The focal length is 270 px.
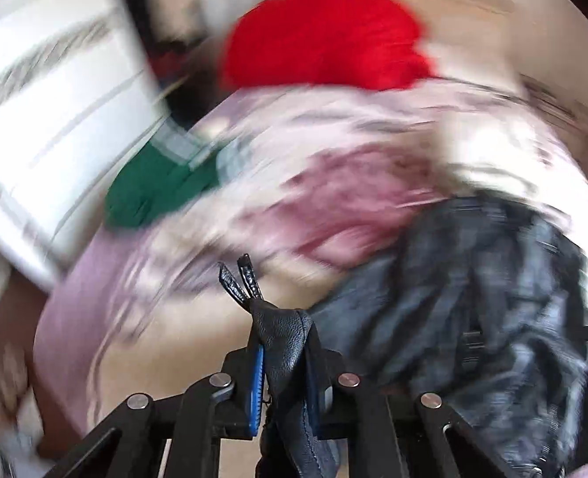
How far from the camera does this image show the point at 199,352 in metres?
0.348

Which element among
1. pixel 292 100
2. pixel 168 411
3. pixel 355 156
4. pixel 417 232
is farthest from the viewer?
pixel 292 100

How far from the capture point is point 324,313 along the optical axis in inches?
12.96

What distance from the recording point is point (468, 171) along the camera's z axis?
43.4 cm

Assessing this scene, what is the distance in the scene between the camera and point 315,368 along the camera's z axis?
0.272ft

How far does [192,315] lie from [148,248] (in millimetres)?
204

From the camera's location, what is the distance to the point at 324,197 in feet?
1.690

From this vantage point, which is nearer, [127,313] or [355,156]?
[127,313]

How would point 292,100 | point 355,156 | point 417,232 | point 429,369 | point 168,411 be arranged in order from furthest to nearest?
1. point 292,100
2. point 355,156
3. point 417,232
4. point 429,369
5. point 168,411

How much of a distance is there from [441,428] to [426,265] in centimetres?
34.8

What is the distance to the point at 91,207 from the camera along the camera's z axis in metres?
0.978

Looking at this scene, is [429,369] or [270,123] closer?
[429,369]

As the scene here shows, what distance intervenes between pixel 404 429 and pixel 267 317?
7.2cm

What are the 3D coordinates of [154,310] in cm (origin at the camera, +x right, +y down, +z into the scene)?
(-23.8, 12.0, 40.8)

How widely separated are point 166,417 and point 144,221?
56.0 cm

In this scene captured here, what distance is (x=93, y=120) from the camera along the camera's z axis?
0.878 m

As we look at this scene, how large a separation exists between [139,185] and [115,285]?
260 millimetres

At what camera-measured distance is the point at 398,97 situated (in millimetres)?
812

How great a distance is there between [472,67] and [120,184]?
61.86 inches

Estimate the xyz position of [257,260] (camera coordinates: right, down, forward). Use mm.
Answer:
(-59, 34, 438)

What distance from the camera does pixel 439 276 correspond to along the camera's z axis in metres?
0.352

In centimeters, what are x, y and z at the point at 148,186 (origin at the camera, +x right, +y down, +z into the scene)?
(-34.2, -12.8, 57.0)

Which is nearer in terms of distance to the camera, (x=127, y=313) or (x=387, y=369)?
(x=387, y=369)
